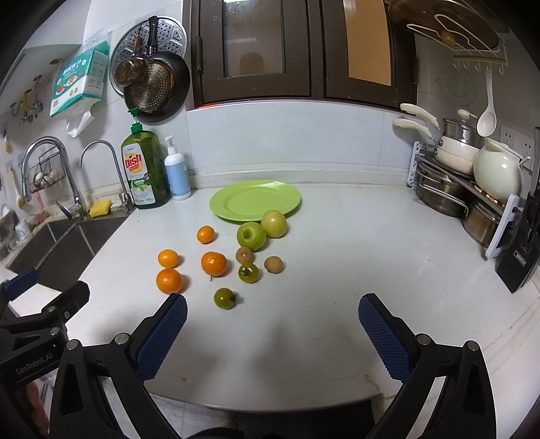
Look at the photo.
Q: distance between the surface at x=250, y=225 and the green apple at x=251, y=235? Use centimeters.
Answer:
Somewhere around 2 cm.
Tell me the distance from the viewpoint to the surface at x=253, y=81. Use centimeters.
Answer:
It's about 51 cm away.
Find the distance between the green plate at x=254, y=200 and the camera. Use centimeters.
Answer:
It's about 53 cm away.
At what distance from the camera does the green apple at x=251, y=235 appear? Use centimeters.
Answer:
Roughly 34 cm.
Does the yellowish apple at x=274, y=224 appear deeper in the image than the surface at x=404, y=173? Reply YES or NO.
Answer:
NO
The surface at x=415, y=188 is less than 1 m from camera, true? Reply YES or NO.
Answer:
YES
